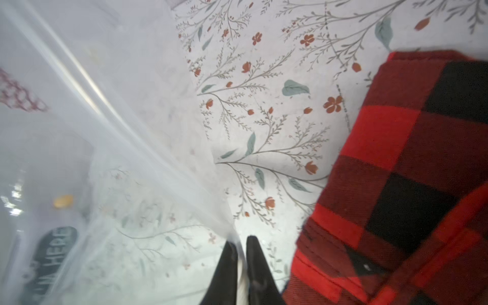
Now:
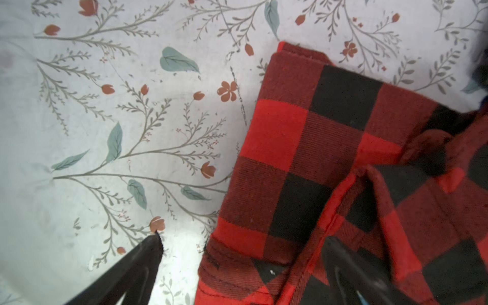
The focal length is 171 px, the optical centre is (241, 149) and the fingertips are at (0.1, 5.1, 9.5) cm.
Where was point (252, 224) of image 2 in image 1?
[346, 214]
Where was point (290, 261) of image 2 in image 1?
[391, 265]
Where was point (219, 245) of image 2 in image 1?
[314, 224]
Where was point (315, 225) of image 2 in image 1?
[429, 235]
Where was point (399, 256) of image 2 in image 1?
out of view
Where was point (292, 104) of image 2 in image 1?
[399, 106]
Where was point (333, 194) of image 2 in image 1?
[461, 203]
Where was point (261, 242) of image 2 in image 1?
[356, 233]
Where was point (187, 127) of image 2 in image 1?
[297, 134]
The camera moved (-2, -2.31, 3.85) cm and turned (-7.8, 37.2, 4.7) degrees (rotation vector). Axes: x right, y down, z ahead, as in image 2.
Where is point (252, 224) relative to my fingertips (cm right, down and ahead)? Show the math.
Same point in image 1: (346, 214)
Lens distortion: small
Corrected for the turn = (346, 214) rotated by (7.8, -37.2, -4.7) degrees = (226, 178)
Shift in y = 178 - 224 = -46 px
Pixels from centre = 178 - 149 = 29 px
Depth = (focal length * move down - pixels from centre * move ahead) / shift = (171 * (-2.31) - 29 * 3.85) / (-46) = (-395.01 - 111.65) / (-46) = -506.66 / (-46) = 11.0 cm
Right of the camera ≈ 0.7 cm
Down from the camera ≈ 4.5 cm
From the fingertips = (right, down, depth) - fingertips = (0.7, 4.5, 11.0) - (0.1, 5.1, 9.5) = (0.6, -0.6, 1.5) cm
Between the fingers? no
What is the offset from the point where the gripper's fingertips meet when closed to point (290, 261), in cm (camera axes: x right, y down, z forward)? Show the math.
Same point in image 1: (391, 265)
Lens distortion: small
Corrected for the turn = (391, 265) rotated by (7.8, -37.2, -4.7) degrees = (254, 205)
Shift in y = 205 - 261 = -56 px
Pixels from centre = 205 - 149 = 56 px
Depth = (focal length * move down - pixels from centre * move ahead) / shift = (171 * (-2.31) - 56 * 3.85) / (-56) = (-395.01 - 215.6) / (-56) = -610.61 / (-56) = 10.9 cm
Right of the camera ≈ 3.1 cm
Down from the camera ≈ 6.7 cm
From the fingertips = (right, down, depth) - fingertips = (3.1, 6.7, 10.9) - (0.1, 5.1, 9.5) = (3.0, 1.6, 1.4) cm
Between the fingers? no
